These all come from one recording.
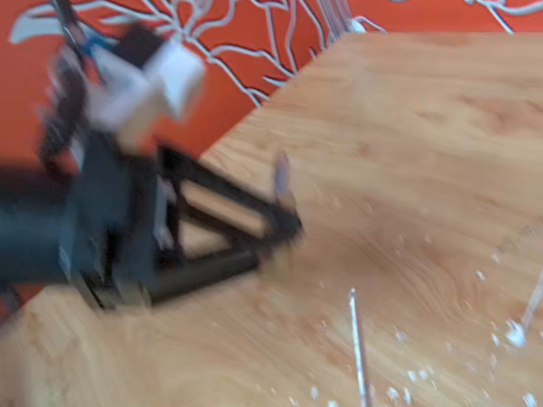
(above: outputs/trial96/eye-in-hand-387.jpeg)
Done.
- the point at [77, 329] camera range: 57.2 centimetres
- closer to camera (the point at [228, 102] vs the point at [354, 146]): The point at [354, 146]
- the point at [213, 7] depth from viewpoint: 76.8 centimetres
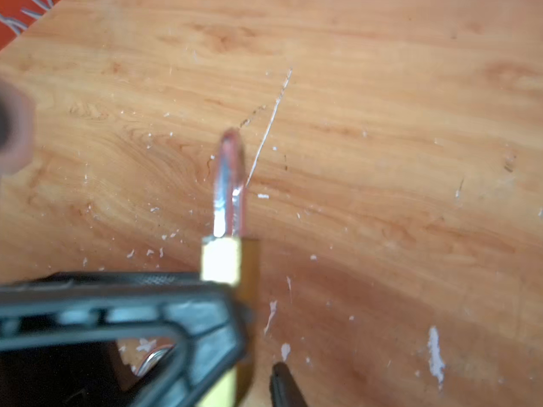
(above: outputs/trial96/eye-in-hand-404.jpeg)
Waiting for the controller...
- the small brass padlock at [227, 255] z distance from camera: 7.2 centimetres
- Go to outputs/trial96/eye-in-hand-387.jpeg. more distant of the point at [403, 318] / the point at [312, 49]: The point at [312, 49]
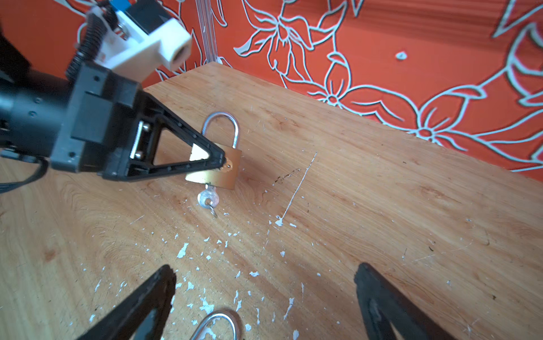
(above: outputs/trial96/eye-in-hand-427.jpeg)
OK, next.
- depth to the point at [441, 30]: 35.2 centimetres
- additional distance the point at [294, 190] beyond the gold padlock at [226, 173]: 14.1 centimetres
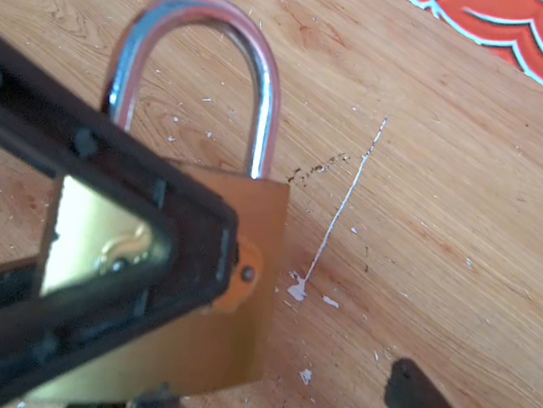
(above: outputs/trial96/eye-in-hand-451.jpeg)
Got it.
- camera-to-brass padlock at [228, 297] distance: 8.8 centimetres
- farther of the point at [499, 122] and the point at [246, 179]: The point at [499, 122]
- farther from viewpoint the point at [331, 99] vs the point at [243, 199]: The point at [331, 99]
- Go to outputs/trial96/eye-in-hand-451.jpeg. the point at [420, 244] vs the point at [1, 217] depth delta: 6.6 centimetres
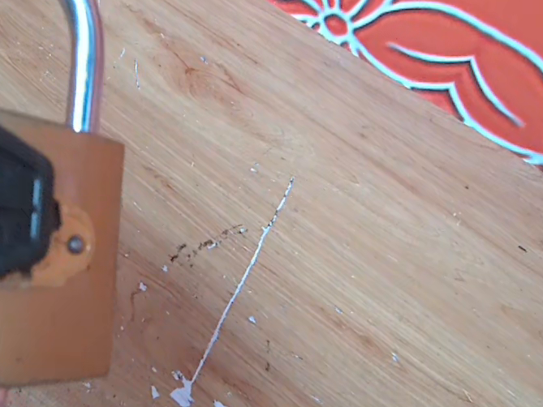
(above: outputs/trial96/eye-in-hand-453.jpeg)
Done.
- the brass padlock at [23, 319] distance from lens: 7.7 centimetres
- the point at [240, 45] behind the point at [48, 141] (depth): 39.6 centimetres
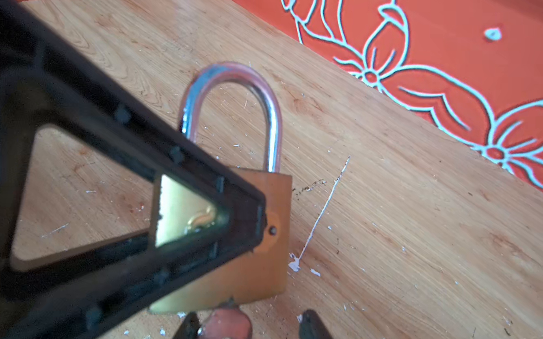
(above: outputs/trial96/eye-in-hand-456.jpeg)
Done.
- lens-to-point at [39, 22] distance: 4.1 centimetres
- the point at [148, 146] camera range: 5.9 centimetres
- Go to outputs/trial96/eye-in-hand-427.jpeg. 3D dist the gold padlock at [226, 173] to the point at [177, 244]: 15.0 centimetres
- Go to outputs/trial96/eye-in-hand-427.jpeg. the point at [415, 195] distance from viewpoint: 32.7 centimetres
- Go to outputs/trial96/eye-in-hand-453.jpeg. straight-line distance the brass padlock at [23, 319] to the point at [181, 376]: 20.4 centimetres
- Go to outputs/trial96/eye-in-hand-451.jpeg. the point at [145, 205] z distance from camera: 6.9 centimetres
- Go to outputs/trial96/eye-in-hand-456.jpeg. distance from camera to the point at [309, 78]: 47.7 centimetres
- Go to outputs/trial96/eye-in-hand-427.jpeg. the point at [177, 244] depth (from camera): 26.7 centimetres
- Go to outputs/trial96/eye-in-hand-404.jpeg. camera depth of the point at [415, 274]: 21.2 centimetres
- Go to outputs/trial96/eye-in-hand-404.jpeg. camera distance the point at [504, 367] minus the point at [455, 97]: -11.2 centimetres
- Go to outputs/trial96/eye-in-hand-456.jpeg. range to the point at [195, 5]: 54.8 centimetres
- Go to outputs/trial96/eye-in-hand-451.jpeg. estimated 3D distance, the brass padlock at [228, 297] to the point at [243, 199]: 1.8 centimetres
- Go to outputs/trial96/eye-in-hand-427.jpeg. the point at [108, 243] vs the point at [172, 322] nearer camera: The point at [172, 322]
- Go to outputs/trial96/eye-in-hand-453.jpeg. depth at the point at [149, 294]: 29.1 centimetres
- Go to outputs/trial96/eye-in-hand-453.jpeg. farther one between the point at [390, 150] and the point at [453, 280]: The point at [390, 150]
